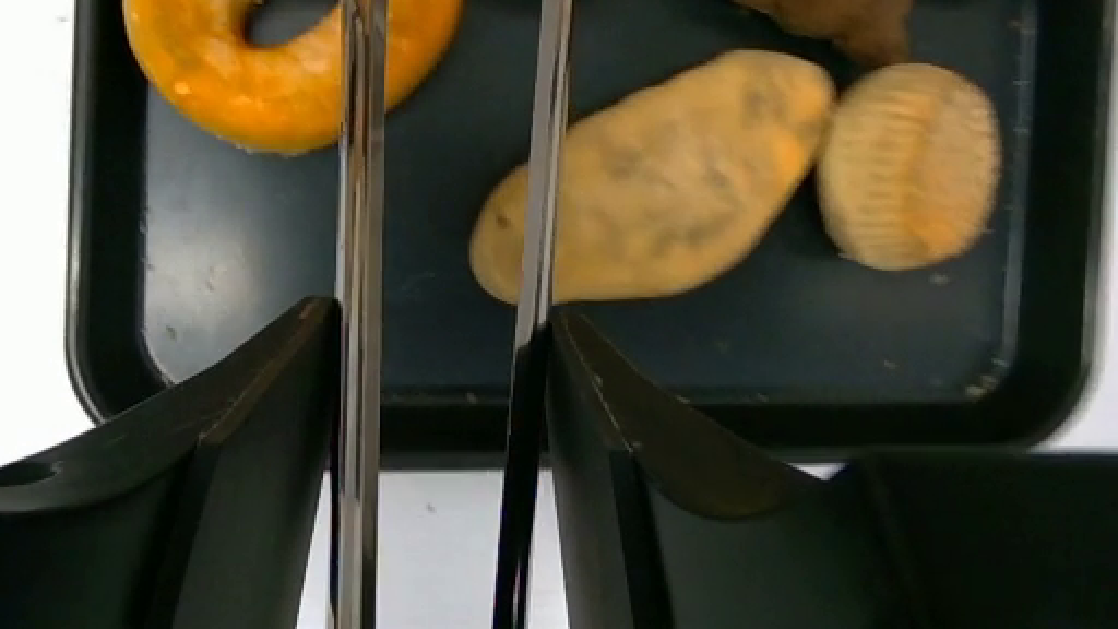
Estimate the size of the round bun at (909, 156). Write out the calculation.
Physical span: about 6.5 cm
Opposite edges: (909, 64), (909, 269)
Span in the image = 269 - 64 = 205 px
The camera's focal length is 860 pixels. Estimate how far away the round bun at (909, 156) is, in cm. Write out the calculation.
Distance from the camera = focal length * physical span / span in the image = 860 * 6.5 / 205 = 27.3 cm
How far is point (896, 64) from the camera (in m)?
0.273
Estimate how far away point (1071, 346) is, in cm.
30.0
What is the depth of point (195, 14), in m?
0.225
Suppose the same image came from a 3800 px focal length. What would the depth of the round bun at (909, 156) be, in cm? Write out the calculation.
Distance from the camera = focal length * physical span / span in the image = 3800 * 6.5 / 205 = 120.5 cm
